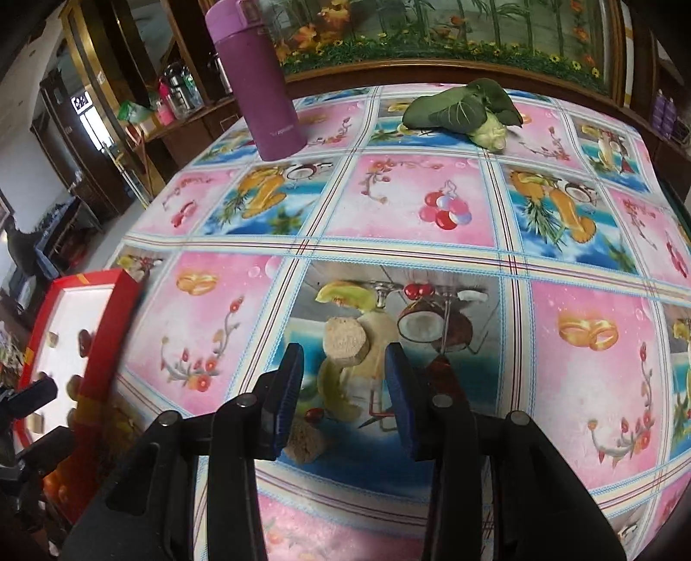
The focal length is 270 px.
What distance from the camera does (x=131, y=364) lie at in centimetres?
16.6

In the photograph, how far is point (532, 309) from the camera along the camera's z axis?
12.6cm

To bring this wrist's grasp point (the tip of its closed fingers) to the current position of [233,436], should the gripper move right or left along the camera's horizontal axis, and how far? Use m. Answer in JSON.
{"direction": "left", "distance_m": 0.031}

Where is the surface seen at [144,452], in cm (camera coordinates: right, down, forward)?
(-5.6, 4.8, 4.8)

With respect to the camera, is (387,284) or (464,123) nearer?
(387,284)

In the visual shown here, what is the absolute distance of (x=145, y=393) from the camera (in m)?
0.148

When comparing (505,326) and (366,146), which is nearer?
(505,326)

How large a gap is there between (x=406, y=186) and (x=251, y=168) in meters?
0.207

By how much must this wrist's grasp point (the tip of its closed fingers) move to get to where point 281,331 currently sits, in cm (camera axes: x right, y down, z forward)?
(-3.8, -0.8, 2.8)

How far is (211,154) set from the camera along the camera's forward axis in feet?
1.216

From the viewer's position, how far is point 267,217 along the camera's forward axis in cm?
22.8

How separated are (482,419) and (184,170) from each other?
0.477m

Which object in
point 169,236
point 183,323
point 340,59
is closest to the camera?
point 183,323

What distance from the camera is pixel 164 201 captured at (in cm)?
31.0

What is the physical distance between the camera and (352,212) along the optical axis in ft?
0.675

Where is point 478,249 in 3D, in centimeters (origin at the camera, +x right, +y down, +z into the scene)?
(9.0, -2.3, 15.9)

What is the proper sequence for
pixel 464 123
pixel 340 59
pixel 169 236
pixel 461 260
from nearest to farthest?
pixel 461 260 < pixel 464 123 < pixel 169 236 < pixel 340 59

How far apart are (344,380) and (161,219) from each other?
32.0 centimetres

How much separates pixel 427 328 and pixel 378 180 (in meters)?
0.147

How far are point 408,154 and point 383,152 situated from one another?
0.028 metres

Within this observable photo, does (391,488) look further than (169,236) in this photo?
No

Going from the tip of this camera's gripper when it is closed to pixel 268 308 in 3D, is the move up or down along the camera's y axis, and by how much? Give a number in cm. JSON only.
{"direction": "up", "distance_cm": 2.1}

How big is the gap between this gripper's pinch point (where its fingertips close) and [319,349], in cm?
2.0

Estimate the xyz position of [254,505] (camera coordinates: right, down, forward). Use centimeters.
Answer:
(-2.1, 5.2, 4.4)

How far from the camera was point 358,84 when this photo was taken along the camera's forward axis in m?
0.883

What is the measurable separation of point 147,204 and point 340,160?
7.790 feet

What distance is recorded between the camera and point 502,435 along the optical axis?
6.3cm
